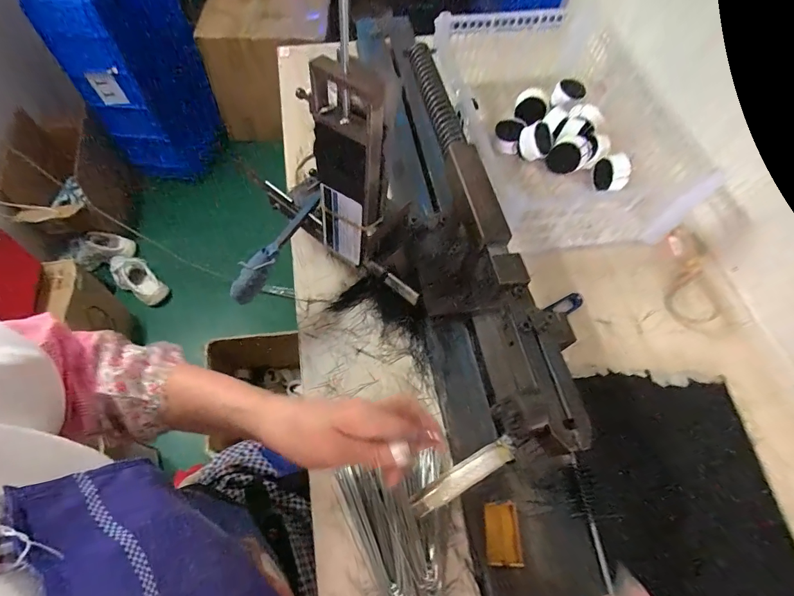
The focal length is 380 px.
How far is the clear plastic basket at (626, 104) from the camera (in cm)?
58.2
